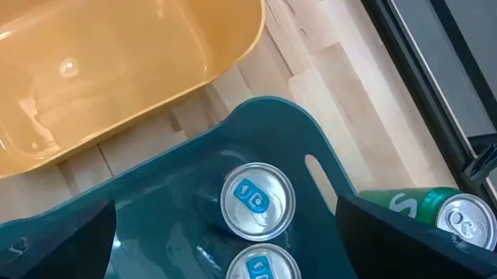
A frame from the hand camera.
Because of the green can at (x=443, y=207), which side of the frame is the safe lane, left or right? left
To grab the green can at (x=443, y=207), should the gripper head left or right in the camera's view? right
